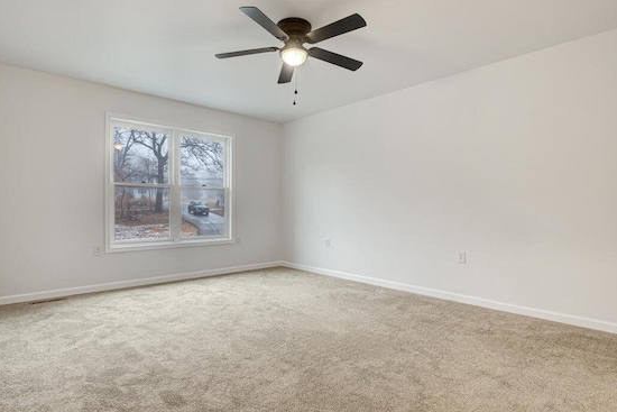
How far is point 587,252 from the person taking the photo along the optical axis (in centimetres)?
321

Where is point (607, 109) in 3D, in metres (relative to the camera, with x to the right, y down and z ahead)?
(2.59, -0.84, 3.10)

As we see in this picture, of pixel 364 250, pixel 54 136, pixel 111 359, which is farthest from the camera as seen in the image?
pixel 364 250

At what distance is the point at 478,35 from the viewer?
3.13 m

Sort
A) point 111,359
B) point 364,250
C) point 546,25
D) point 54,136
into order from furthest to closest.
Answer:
point 364,250
point 54,136
point 546,25
point 111,359

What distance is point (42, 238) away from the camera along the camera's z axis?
12.9 feet

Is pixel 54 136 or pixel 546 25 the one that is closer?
pixel 546 25

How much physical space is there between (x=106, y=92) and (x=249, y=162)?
7.50 feet

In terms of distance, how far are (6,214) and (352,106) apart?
441 cm

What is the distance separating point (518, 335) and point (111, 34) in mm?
4371

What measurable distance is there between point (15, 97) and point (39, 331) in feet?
8.45

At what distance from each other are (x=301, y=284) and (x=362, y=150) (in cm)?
205

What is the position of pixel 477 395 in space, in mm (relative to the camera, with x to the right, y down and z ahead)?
(959, 1078, 2038)

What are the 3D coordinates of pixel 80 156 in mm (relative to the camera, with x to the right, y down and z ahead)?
(-2771, -599, 4222)

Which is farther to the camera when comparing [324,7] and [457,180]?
[457,180]

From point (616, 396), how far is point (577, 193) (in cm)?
182

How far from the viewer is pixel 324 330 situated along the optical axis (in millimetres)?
3057

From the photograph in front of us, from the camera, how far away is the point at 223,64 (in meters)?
3.71

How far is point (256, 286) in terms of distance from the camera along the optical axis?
4.63m

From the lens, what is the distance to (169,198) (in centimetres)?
505

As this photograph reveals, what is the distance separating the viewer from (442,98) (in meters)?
4.16

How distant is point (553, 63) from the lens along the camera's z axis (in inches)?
132

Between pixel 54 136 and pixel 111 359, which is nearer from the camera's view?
pixel 111 359
